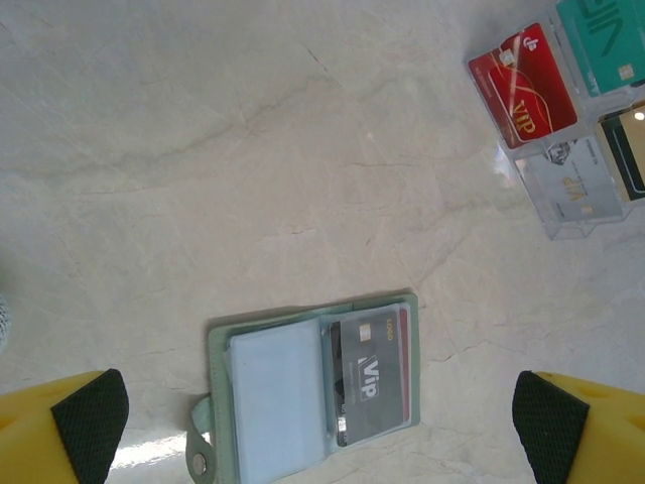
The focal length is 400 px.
Q: Gripper fixed: must the red card located at <405, 361> move left to align with it? Answer yes or no.
A: Yes
Q: Give the sideways direction in the photo in which the dark VIP card located at <368, 375> must be moved to align with the gripper.
A: Left
Q: If the gripper moves 60 millimeters forward, will its fingertips undershoot the dark VIP card located at <368, 375>? Answer yes or no.
A: Yes
Q: Moving the gripper 400 millimeters ahead, are its fingertips left short of the red card located at <405, 361>? Answer yes or no.
A: No
